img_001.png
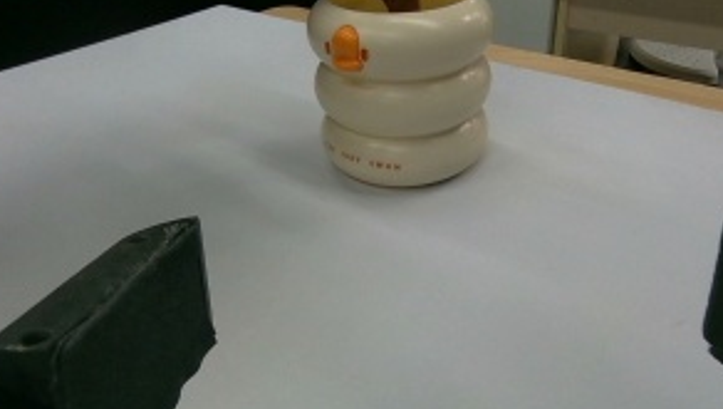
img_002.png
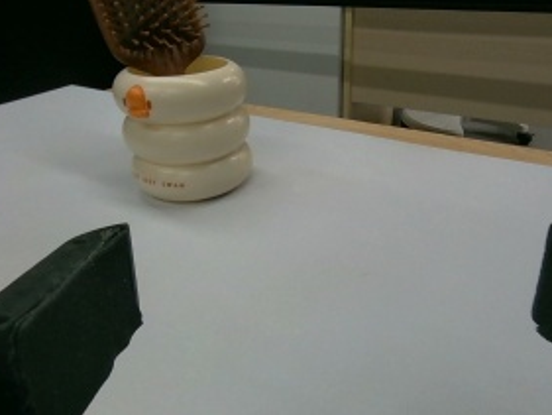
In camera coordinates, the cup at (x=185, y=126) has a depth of 318 mm.
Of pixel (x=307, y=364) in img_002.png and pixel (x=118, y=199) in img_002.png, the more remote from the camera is pixel (x=118, y=199) in img_002.png.
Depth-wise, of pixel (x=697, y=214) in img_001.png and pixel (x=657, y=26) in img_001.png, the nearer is pixel (x=697, y=214) in img_001.png.
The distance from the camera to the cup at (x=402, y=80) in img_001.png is 274 mm.
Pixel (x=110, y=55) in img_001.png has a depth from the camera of 550 mm.
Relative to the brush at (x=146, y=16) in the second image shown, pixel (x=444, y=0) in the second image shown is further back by 676 mm.
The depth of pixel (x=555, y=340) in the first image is 213 mm.
